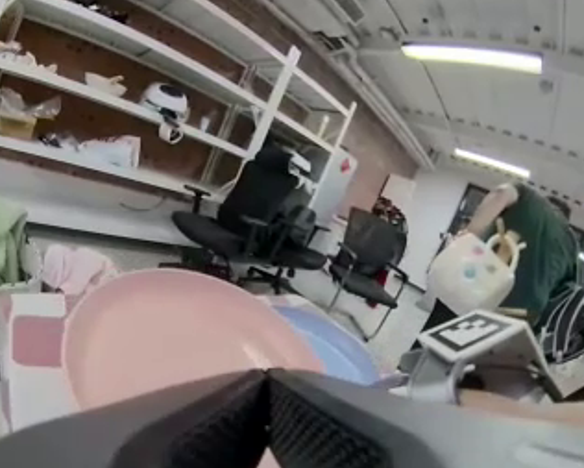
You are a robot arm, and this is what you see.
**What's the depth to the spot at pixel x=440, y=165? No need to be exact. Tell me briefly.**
Estimated at 17 feet.

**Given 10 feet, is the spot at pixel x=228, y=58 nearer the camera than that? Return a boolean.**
true

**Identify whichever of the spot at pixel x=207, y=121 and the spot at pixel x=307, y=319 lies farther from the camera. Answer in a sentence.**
The spot at pixel x=207, y=121 lies farther out.

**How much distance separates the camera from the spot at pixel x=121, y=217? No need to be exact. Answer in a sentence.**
It's about 6 feet away.

